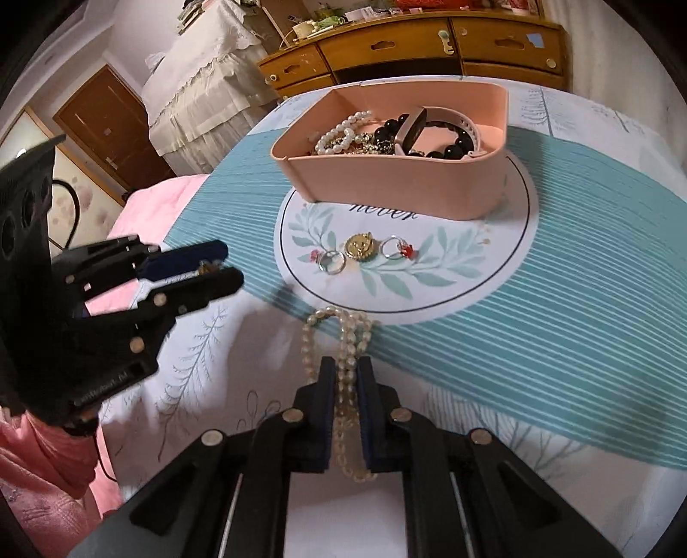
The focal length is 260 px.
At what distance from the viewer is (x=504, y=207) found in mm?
138

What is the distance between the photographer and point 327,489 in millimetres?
109

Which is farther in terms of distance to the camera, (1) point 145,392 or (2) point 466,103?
(1) point 145,392

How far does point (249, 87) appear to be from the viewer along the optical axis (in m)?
0.90

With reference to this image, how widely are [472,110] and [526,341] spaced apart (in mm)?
196

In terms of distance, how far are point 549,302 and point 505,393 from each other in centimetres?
5.3

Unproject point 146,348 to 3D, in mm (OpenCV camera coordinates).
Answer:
(-83, 22, 86)

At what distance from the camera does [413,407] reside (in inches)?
4.48

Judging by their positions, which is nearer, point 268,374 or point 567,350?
point 567,350

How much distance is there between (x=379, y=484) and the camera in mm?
102

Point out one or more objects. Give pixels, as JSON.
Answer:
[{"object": "pearl necklace", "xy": [348, 339]}]

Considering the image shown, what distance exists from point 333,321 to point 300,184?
11.1 cm

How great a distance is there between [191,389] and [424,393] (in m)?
0.17

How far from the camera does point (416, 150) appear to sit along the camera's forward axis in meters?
0.19

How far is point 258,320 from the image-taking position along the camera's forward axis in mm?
175

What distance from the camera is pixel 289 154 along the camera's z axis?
0.662 ft

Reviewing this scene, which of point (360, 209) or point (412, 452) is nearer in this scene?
point (412, 452)

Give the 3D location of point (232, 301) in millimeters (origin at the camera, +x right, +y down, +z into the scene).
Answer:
(-88, 5, 194)
